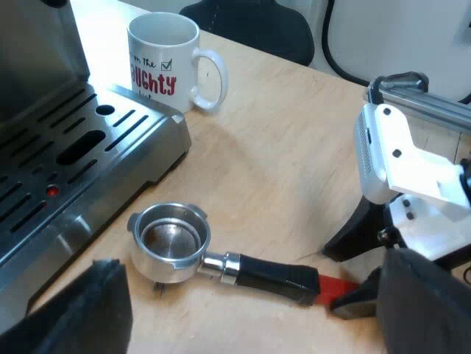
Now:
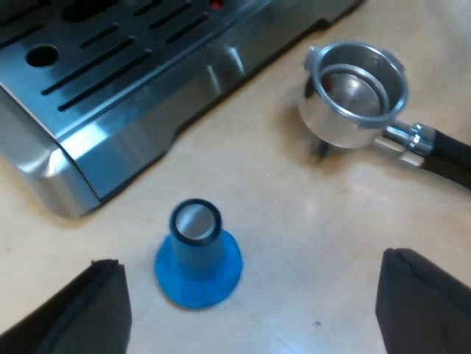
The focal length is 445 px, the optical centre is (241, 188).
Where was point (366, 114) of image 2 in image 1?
[182, 255]
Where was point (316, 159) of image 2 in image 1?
[159, 294]
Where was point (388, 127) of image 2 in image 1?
[205, 259]
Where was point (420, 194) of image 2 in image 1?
[244, 303]
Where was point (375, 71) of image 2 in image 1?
[187, 219]
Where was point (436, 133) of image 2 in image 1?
[240, 257]
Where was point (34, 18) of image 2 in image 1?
out of view
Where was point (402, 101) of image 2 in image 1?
[207, 240]
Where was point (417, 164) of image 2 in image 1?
[233, 283]
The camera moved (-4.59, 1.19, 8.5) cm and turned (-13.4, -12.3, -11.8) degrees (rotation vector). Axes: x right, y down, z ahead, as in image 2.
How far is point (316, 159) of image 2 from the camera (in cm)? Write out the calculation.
In image 1: (159, 294)
Lens distortion: small
Without the rotation = (159, 294) rotated by (13.4, 12.3, 11.8) degrees = (247, 179)
Parallax in x = 247 - 316 = -69 px
Pixels from centre = 247 - 241 = 6 px
Depth = (focal length * move right - pixels from centre * move ahead) / parallax = (445 * (-4.59) - 6 * 8.5) / (-69) = (-2042.55 - 51) / (-69) = -2093.55 / (-69) = 30.3 cm
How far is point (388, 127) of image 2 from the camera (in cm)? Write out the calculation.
In image 1: (205, 259)
Lens distortion: small
Without the rotation = (205, 259) rotated by (13.4, 12.3, 11.8) degrees = (298, 156)
Parallax in x = 298 - 388 = -90 px
Pixels from centre = 298 - 241 = 57 px
Depth = (focal length * move right - pixels from centre * move ahead) / parallax = (445 * (-4.59) - 57 * 8.5) / (-90) = (-2042.55 - 484.5) / (-90) = -2527.05 / (-90) = 28.1 cm
